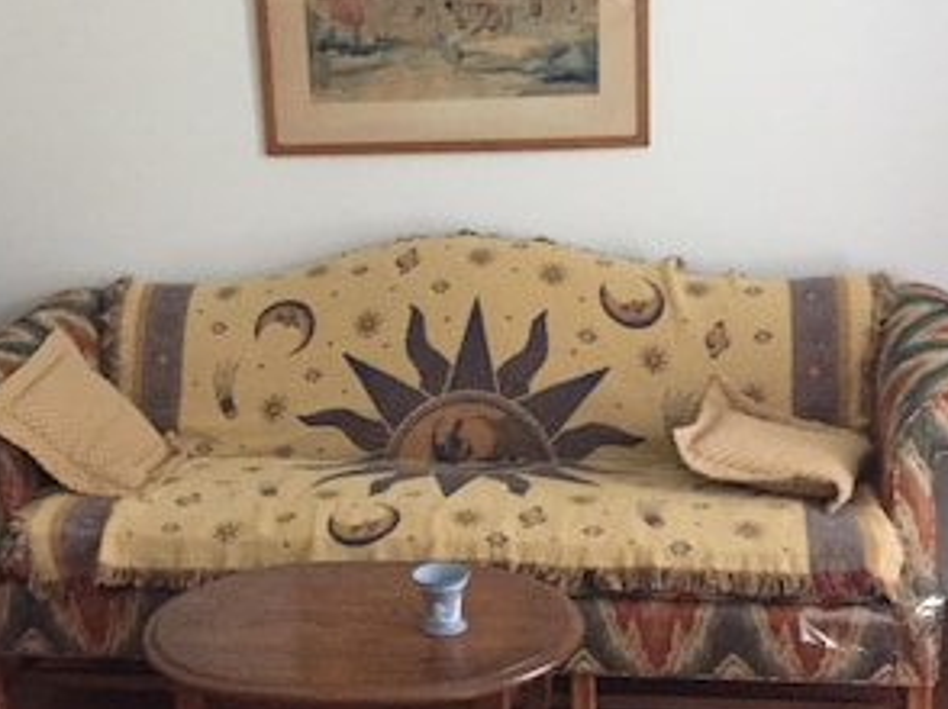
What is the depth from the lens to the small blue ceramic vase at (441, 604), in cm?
261.3
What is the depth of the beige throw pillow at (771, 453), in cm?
335.5
